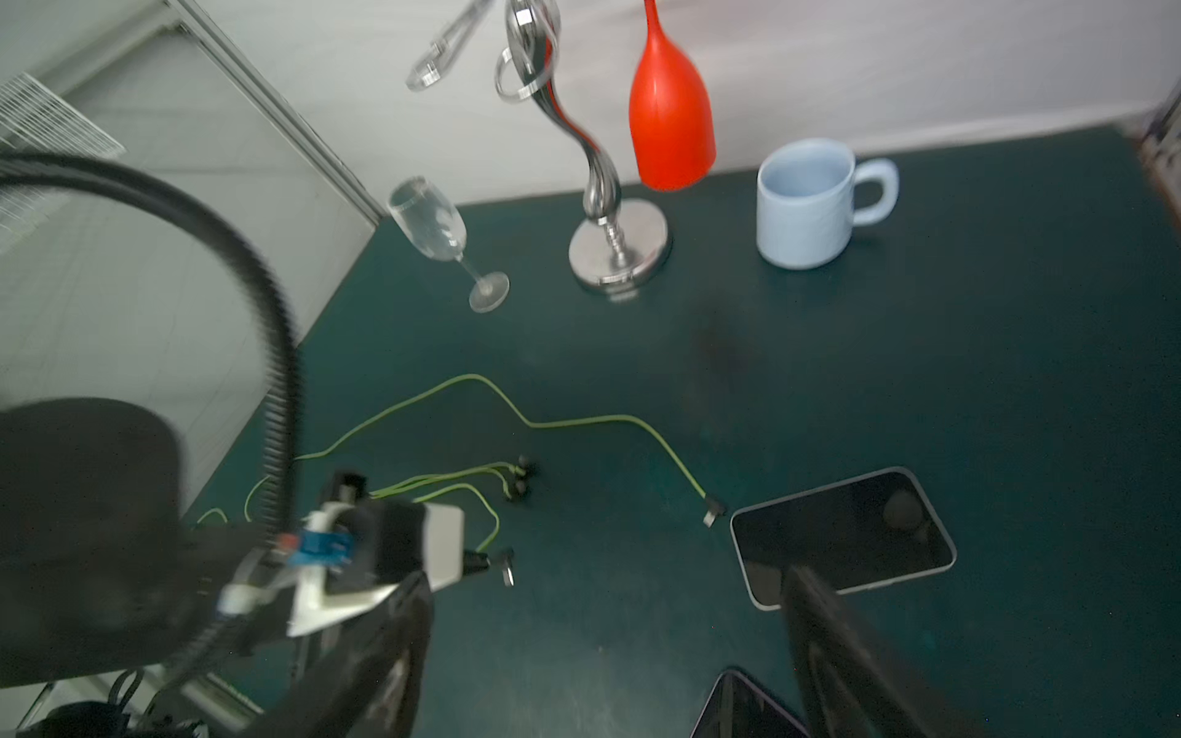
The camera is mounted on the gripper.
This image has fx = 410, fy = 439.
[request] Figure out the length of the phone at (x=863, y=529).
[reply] 14.7 centimetres
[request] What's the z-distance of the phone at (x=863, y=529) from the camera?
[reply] 32.0 centimetres
